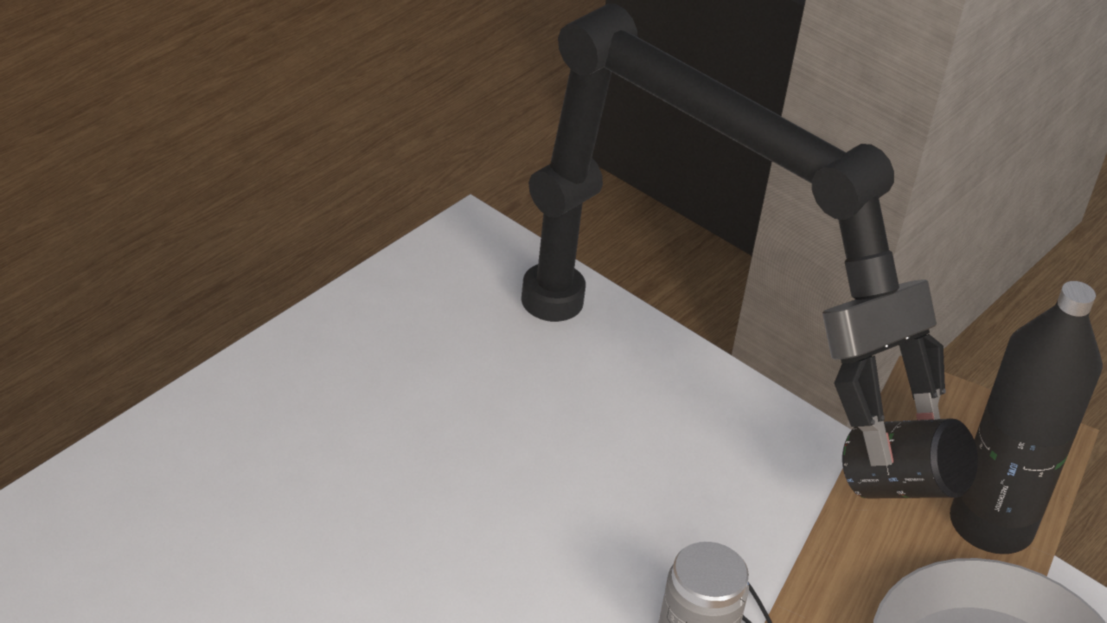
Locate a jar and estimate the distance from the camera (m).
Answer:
(706, 586), 1.587 m

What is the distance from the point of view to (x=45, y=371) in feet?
10.218

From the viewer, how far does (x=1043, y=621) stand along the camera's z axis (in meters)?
1.705

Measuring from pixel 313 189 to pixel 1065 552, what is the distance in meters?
1.589

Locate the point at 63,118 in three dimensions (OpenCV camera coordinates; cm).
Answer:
(-100.5, -39.5, 365.5)

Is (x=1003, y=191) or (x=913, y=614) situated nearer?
(x=913, y=614)

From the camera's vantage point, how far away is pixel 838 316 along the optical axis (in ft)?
5.376

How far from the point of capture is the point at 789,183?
2933 mm

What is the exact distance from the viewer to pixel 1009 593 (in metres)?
1.714

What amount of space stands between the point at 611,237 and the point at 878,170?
6.119ft

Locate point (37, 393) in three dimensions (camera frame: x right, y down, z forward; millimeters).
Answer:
(-890, 141, 3074)

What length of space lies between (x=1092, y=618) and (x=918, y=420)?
245 millimetres

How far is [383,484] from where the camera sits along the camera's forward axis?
5.843ft

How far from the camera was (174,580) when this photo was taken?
5.479 feet

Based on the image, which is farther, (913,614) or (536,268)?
(536,268)

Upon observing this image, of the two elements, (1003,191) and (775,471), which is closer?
(775,471)

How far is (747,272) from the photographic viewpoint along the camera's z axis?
11.408 ft

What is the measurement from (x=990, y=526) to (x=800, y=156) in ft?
1.371
